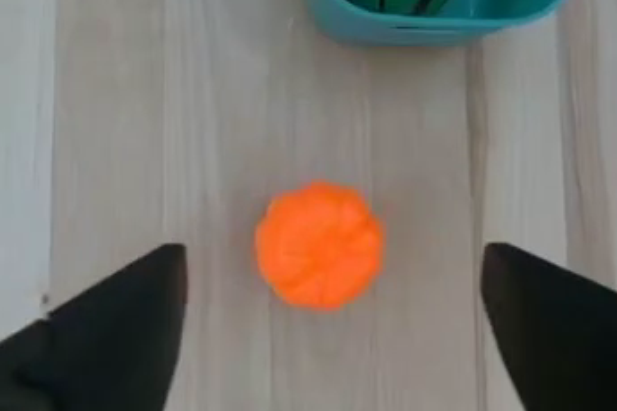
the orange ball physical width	2.0 inches
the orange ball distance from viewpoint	8.7 inches
